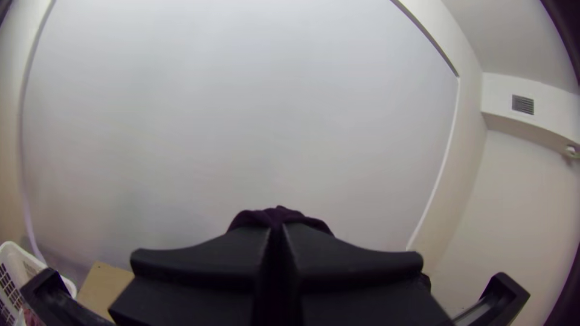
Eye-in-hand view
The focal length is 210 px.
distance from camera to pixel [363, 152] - 27.7 inches
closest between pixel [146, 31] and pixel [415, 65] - pixel [146, 31]
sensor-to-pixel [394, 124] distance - 28.3 inches
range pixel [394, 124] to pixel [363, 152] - 7.7 inches
